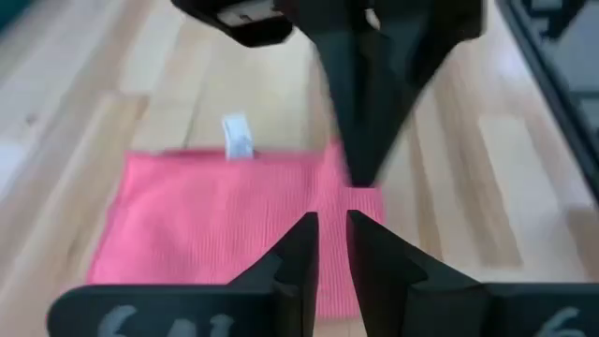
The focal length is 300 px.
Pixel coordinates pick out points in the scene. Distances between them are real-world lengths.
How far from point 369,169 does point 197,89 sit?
0.674 ft

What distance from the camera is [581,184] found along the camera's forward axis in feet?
0.61

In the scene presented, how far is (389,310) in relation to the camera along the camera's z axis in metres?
0.07

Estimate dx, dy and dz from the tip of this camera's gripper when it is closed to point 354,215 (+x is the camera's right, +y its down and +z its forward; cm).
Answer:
(0.7, -0.5, -0.9)

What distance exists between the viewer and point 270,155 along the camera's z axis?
216 millimetres

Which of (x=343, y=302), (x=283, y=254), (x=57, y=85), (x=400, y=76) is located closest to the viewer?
(x=283, y=254)

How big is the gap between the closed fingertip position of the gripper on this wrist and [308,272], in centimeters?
4.5

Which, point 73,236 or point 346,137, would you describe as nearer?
point 346,137

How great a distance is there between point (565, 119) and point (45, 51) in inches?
18.54

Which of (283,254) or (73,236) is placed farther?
(73,236)

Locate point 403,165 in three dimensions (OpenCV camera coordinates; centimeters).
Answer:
(6.9, -0.5, 20.5)

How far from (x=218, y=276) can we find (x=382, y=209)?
0.11 metres

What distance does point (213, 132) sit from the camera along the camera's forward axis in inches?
9.19

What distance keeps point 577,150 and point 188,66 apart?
0.31 metres

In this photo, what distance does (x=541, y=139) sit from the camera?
0.21 m

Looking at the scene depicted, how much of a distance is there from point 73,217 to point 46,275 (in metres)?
0.04

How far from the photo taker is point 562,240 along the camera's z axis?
0.17 metres

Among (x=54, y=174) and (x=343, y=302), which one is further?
(x=54, y=174)

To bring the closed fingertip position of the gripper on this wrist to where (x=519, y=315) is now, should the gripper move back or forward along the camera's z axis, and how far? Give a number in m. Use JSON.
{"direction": "back", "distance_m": 0.074}

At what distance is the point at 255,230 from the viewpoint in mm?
186

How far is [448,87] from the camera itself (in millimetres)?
238

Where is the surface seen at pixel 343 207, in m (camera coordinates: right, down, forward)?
(0.027, 0.022, 0.194)

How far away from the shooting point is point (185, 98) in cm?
25.6

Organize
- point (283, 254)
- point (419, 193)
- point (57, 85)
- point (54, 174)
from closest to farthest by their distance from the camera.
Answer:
point (283, 254) → point (419, 193) → point (54, 174) → point (57, 85)

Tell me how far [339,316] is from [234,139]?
5.50 inches

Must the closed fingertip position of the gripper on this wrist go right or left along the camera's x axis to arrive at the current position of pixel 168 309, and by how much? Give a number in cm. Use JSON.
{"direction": "left", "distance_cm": 2.6}

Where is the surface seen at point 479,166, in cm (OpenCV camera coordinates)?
(11.7, -0.4, 19.9)
